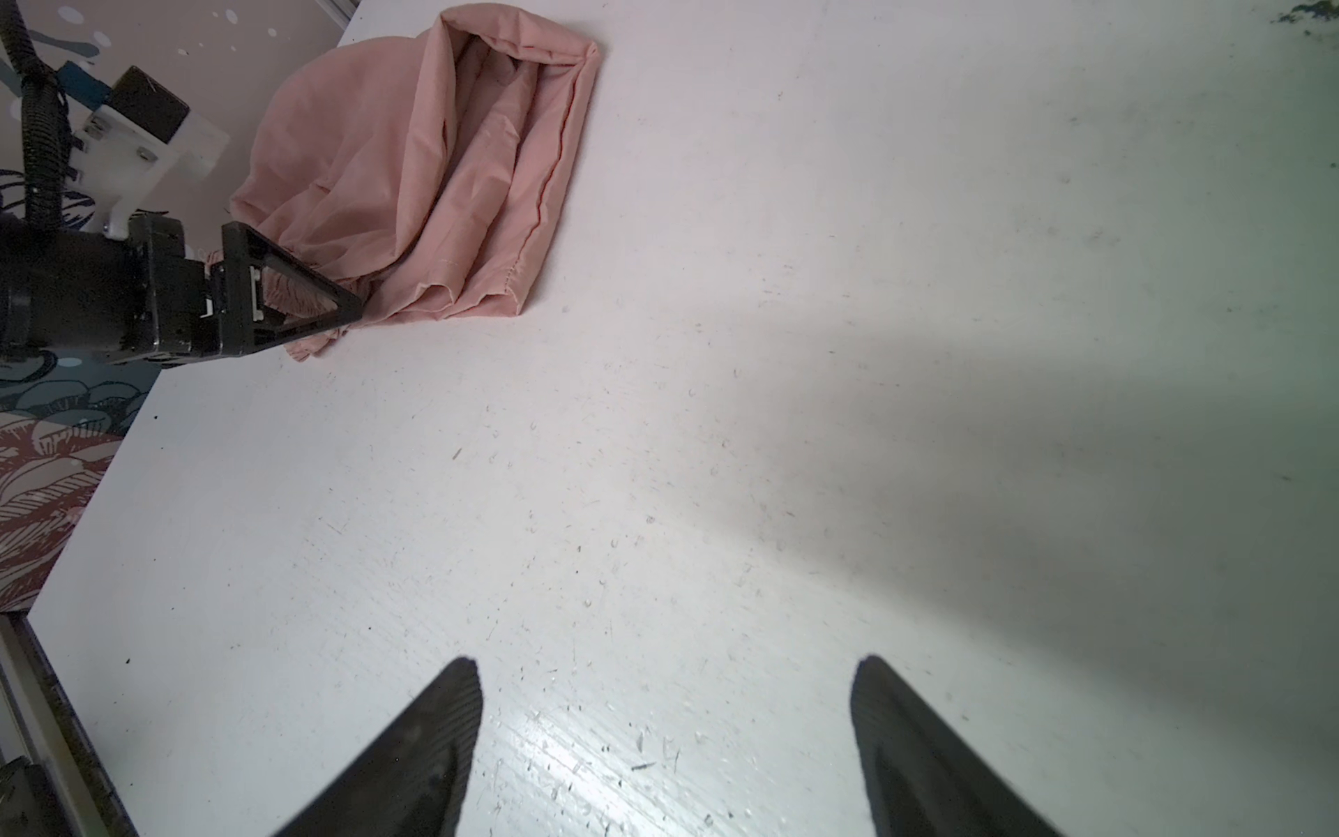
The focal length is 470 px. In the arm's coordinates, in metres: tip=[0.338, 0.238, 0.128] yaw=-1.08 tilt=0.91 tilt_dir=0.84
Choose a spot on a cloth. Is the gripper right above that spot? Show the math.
Cloth: pixel (415, 149)
Spot straight below the gripper: (775, 642)
Offset right in the picture ≈ -0.222 m
Offset up in the picture ≈ 0.302 m
Picture right, in the arm's axes = (cos(yaw), sin(yaw)) = (cos(-1.08), sin(-1.08)) = (0.471, -0.882)
Picture up, in the arm's axes = (-sin(yaw), cos(yaw)) = (0.882, 0.471)
Move = offset right · picture right + offset up · picture up = -0.222 · (0.471, -0.882) + 0.302 · (0.882, 0.471) = (0.162, 0.338) m
Target = tip + move = (0.338, 0.238) + (0.162, 0.338) = (0.500, 0.576) m
Distance to move = √(0.162² + 0.338²) = 0.375 m
Lined up (within 0.02 m)? 0.375 ≥ 0.02, so no
